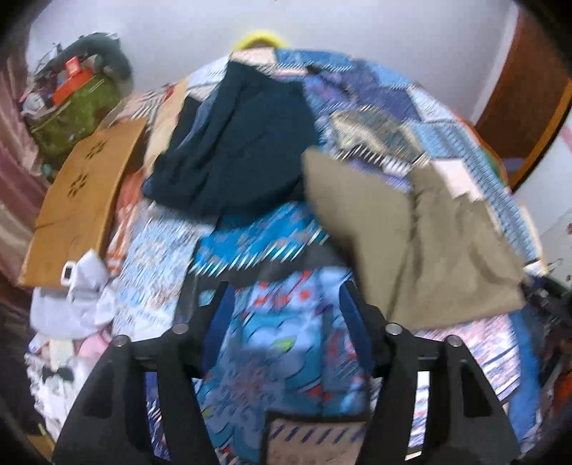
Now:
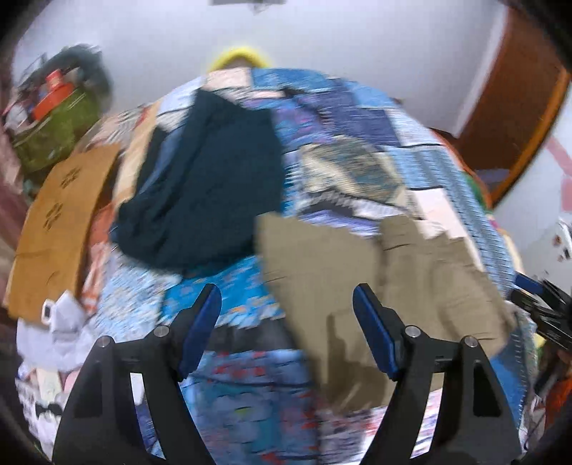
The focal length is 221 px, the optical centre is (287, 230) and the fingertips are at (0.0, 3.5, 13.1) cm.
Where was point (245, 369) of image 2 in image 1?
[288, 294]
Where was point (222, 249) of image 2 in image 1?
[258, 197]
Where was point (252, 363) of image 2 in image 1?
[297, 287]
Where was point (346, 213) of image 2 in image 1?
[377, 167]
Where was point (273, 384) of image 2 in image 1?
[318, 307]
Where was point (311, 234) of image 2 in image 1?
[352, 175]
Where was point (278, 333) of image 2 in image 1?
[324, 254]
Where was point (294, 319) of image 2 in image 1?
[343, 240]
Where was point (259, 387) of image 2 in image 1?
[303, 312]
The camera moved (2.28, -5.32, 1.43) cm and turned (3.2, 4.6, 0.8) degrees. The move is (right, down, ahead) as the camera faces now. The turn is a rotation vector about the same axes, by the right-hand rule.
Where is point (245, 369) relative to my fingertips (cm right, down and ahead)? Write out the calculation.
Same point in image 1: (288, 294)
Lens distortion: too large to triangulate
Estimated depth ≈ 15.1 cm
Right of the camera ≈ -3.4 cm
Down from the camera ≈ 11.3 cm
From the fingertips = (right, down, depth) - fingertips = (-3.4, 11.3, 15.1) - (0.0, 3.5, 13.1) = (-3.4, 7.8, 2.0) cm
Would the fingertips close on that exact spot? no
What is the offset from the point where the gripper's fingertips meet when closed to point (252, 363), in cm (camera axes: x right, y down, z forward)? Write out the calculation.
Same point in image 1: (297, 287)
Lens distortion: too large to triangulate
Estimated depth ≈ 15.2 cm
Right of the camera ≈ -2.8 cm
Down from the camera ≈ 10.7 cm
From the fingertips = (right, down, depth) - fingertips = (-2.8, 10.7, 15.2) - (0.0, 3.5, 13.1) = (-2.8, 7.2, 2.1) cm
Would the fingertips close on that exact spot? no
